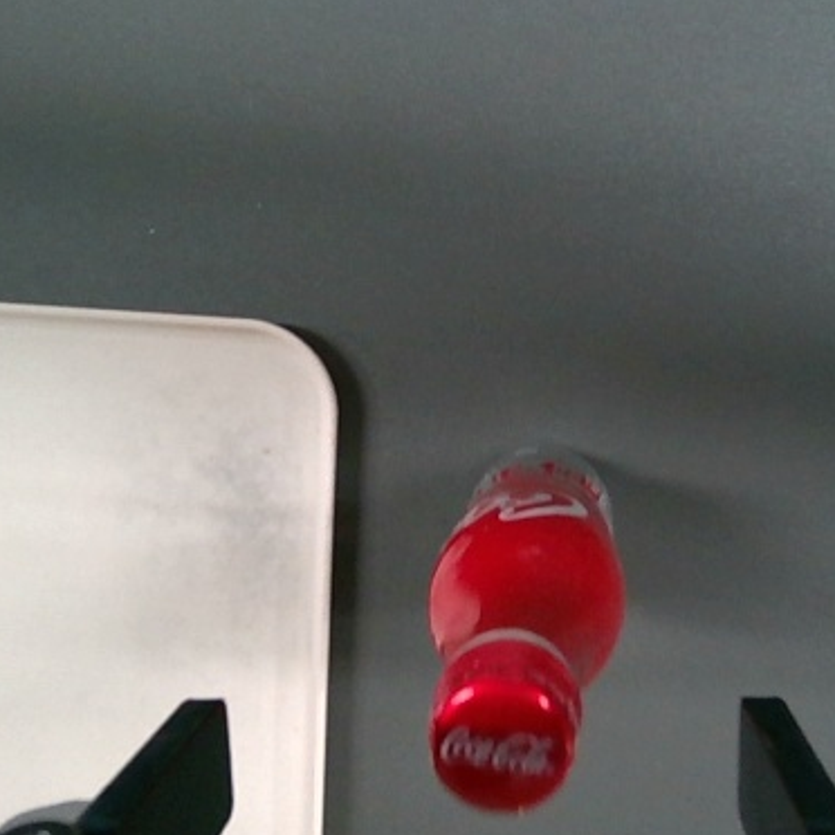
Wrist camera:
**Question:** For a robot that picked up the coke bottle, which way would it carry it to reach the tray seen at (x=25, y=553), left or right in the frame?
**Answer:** left

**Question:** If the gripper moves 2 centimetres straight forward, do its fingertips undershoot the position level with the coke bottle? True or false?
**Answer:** true

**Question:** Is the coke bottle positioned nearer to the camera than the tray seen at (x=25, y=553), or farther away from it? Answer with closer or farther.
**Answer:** closer

